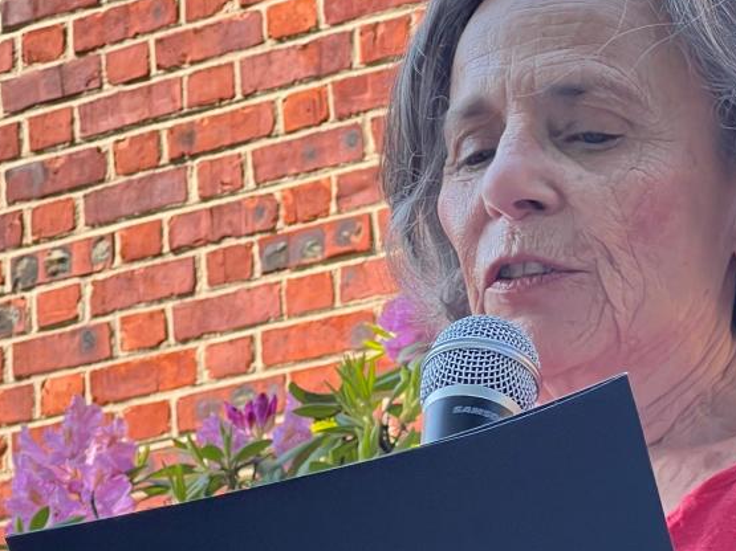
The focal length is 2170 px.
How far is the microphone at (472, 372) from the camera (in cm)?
132.2
